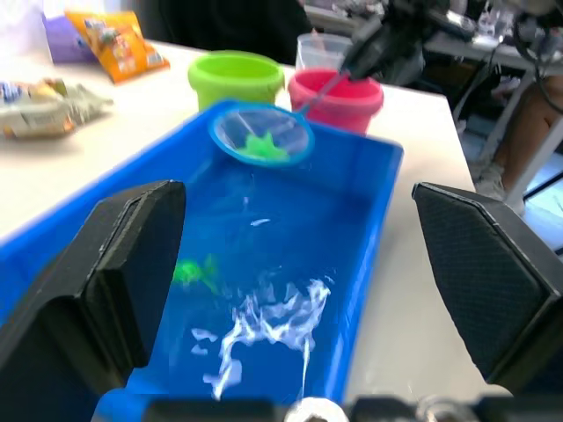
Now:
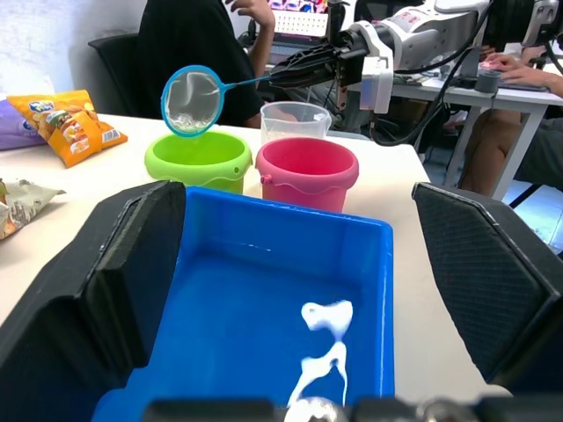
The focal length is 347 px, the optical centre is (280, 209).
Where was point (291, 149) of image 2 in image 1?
[323, 81]
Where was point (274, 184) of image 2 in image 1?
[303, 105]
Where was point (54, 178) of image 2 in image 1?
[105, 90]
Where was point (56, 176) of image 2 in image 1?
[106, 89]
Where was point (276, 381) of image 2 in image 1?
[283, 263]
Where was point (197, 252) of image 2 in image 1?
[227, 162]
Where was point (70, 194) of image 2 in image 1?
[117, 108]
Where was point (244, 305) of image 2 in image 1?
[263, 207]
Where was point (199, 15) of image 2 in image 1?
out of view
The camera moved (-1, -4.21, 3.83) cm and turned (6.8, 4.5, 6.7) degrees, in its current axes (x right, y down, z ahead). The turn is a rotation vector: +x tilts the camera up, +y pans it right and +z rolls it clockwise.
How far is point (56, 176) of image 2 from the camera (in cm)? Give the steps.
Match in image 1: (106, 89)
Lens distortion: small
Corrected for the turn = (106, 89) rotated by (-6.8, -4.5, -6.7) degrees = (66, 152)
Disparity in y = 152 - 176 = -24 px
Pixels from centre = 152 - 209 = -57 px
Depth = (focal length × move down - pixels from centre × move ahead) / disparity = (347 × (-4.21) - (-57) × 3.83) / (-24) = (-1460.87 - (-218.31)) / (-24) = -1242.56 / (-24) = 51.8 cm
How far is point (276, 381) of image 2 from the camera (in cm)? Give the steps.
Match in image 1: (283, 263)
Lens distortion: small
Corrected for the turn = (283, 263) rotated by (-6.8, -4.5, -6.7) degrees = (264, 307)
Disparity in y = 307 - 381 = -74 px
Pixels from centre = 307 - 209 = 98 px
Depth = (focal length × move down - pixels from centre × move ahead) / disparity = (347 × (-4.21) - 98 × 3.83) / (-74) = (-1460.87 - 375.34) / (-74) = -1836.21 / (-74) = 24.8 cm
